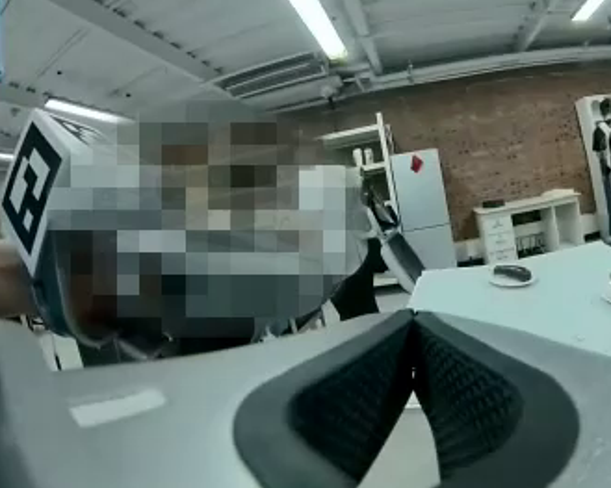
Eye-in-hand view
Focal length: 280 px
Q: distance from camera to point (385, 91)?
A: 3.19 m
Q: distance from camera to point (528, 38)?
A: 1.87 m
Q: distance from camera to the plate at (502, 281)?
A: 0.71 m
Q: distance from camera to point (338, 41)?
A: 2.03 m
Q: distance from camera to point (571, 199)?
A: 2.00 m
